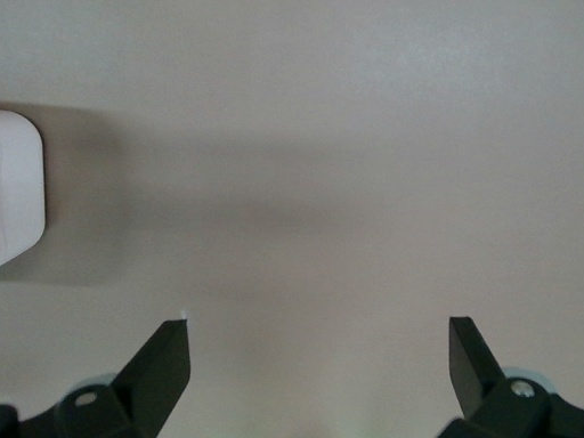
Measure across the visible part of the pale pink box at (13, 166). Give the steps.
True size ~ 18.6 cm
Edges: (13, 112), (13, 258)
Size in the image = 258 - 112 = 146 px
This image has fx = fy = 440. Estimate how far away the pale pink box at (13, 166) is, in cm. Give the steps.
Depth = focal length * true size / size in the image = 440 * 18.6 / 146 = 56.1 cm
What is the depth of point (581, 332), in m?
0.64
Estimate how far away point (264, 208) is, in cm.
61.7
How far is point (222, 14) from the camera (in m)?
0.57
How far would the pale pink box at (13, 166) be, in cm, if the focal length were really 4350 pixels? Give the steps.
Depth = focal length * true size / size in the image = 4350 * 18.6 / 146 = 554.2 cm
